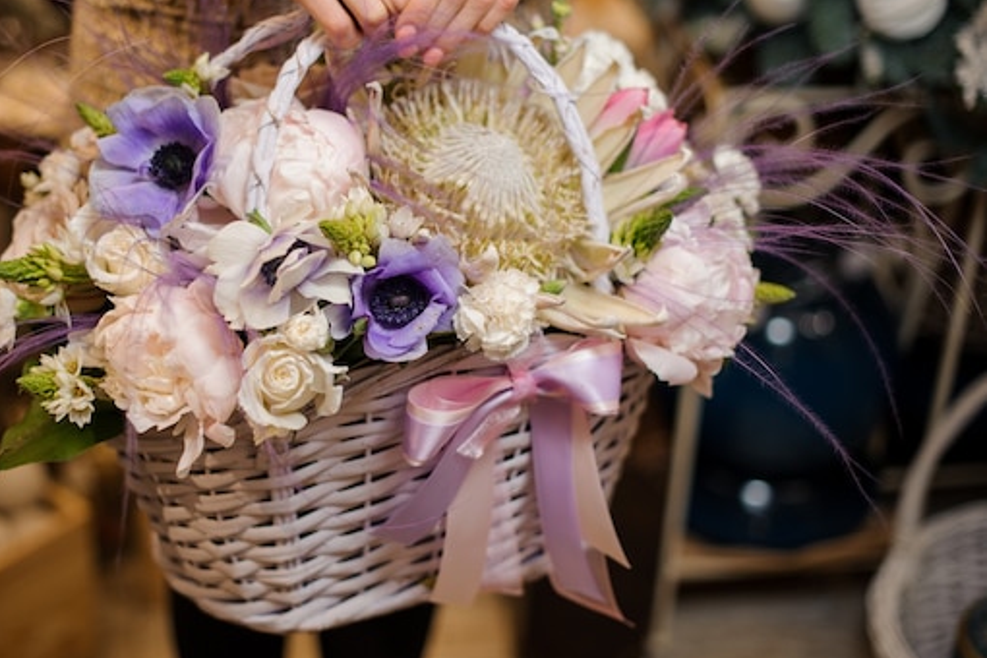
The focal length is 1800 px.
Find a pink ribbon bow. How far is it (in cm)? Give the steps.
Location: (556, 471)
Edge pixels: (494, 589), (546, 337)
Apparent span = sqrt((546 - 494)^2 + (589 - 337)^2) = 257 px
Actual span ≈ 16.7 cm
Depth = focal length * actual span / apparent span = 1800 * 16.7 / 257 = 117.0 cm
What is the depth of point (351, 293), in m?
1.088
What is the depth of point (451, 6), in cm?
112.0
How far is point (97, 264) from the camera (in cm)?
110.2
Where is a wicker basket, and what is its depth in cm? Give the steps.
Location: (358, 461)
Edge pixels: (248, 624), (579, 124)
Apparent span = sqrt((579 - 248)^2 + (624 - 124)^2) = 600 px
Actual span ≈ 39.3 cm
Depth = focal length * actual span / apparent span = 1800 * 39.3 / 600 = 117.9 cm
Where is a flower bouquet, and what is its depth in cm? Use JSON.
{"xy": [374, 316], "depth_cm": 108.8}
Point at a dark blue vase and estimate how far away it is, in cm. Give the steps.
Location: (775, 428)
Edge pixels: (751, 544), (844, 273)
Apparent span = sqrt((844 - 751)^2 + (544 - 273)^2) = 287 px
Actual span ≈ 27.5 cm
Depth = focal length * actual span / apparent span = 1800 * 27.5 / 287 = 172.5 cm
